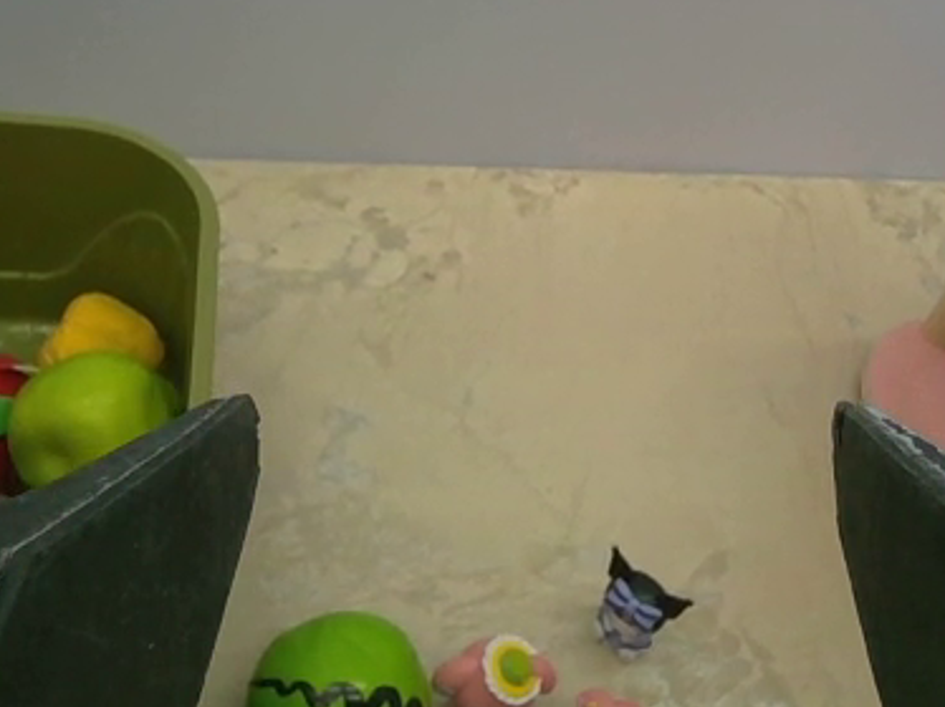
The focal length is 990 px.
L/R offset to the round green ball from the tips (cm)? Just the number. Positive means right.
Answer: -10.1
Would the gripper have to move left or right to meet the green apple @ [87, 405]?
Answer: left
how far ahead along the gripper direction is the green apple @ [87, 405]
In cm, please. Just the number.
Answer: 16.1
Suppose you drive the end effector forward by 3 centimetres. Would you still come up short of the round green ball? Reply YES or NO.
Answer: YES.
